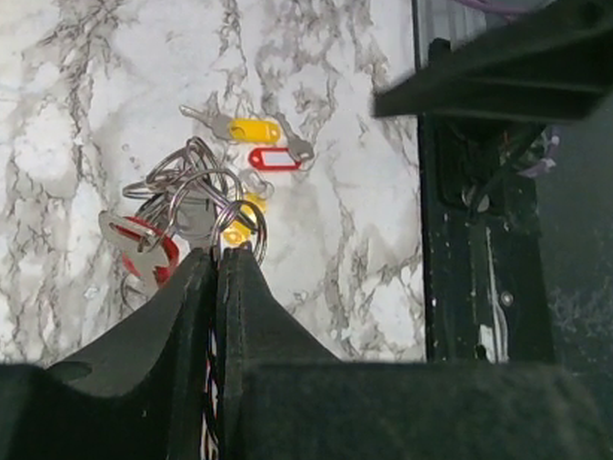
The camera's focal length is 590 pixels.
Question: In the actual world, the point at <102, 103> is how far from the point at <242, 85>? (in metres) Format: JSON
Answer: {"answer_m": 0.129}

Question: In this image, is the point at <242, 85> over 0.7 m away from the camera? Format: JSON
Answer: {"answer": false}

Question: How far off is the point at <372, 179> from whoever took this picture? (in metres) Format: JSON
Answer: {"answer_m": 0.546}

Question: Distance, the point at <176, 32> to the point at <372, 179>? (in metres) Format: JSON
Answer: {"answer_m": 0.225}

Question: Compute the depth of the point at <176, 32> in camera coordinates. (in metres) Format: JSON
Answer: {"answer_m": 0.517}

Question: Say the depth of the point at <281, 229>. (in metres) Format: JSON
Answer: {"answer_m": 0.488}

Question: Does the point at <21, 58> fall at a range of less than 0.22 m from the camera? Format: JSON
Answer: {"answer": false}

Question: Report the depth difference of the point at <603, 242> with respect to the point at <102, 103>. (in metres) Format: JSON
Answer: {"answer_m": 0.168}

